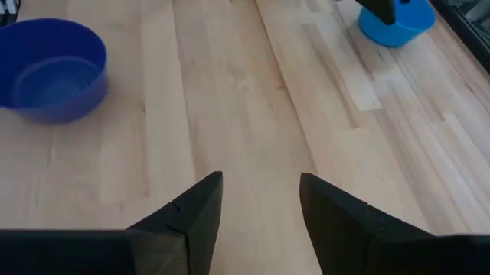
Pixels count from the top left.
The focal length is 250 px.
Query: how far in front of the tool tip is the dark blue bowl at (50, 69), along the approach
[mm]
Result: 222
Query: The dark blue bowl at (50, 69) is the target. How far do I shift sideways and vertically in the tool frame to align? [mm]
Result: left 251, up 29
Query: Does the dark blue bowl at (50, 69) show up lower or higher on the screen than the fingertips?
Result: higher
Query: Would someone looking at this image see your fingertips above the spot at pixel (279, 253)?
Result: yes
